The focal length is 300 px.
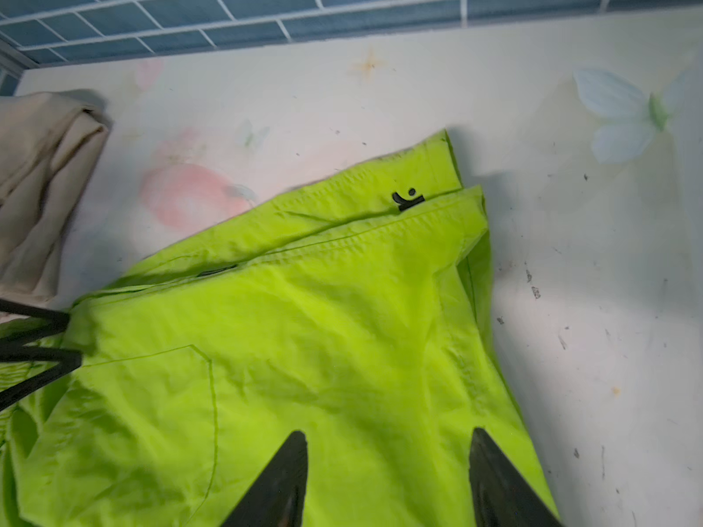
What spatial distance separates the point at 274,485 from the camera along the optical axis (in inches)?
2.81

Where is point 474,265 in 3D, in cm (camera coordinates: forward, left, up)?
(21.1, -9.2, -0.2)

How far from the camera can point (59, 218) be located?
0.41 m

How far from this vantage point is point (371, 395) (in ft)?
0.70

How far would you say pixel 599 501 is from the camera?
0.538ft

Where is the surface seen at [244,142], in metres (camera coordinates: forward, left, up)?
(0.350, 0.117, 0.126)

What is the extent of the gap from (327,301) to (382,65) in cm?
23.2

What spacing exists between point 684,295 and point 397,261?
19.0 cm

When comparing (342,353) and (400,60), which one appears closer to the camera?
(342,353)

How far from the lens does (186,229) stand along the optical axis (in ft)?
1.15

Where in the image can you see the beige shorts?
(22, 182)

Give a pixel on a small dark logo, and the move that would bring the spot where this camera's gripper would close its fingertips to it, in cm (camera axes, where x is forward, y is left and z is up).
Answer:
(407, 199), offset (15.5, -4.0, 10.3)

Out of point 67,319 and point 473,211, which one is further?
point 67,319

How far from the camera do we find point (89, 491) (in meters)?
0.27

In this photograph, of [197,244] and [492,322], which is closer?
[492,322]

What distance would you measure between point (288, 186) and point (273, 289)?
109 mm

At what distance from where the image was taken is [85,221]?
0.42m

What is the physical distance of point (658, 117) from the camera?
20.0 centimetres

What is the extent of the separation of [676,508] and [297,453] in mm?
232
